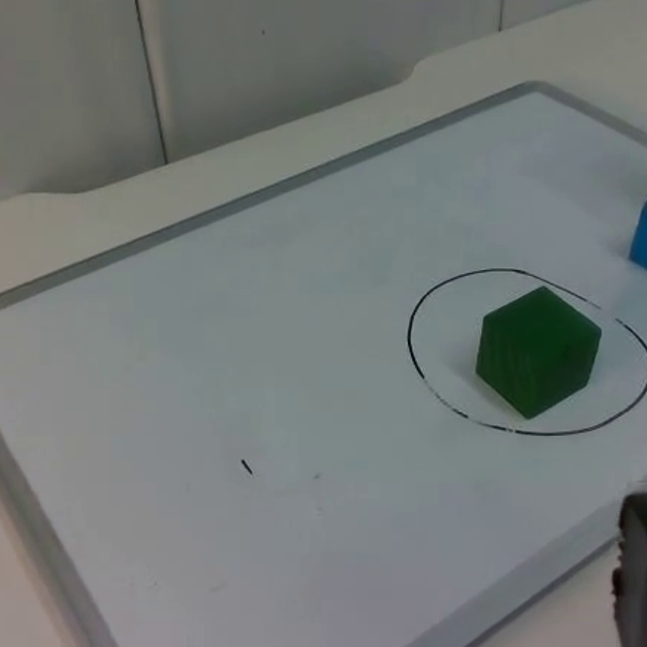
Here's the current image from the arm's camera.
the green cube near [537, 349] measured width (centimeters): 7.1
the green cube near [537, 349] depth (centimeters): 49.9
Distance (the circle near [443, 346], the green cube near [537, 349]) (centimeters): 8.8
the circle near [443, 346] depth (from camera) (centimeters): 57.6
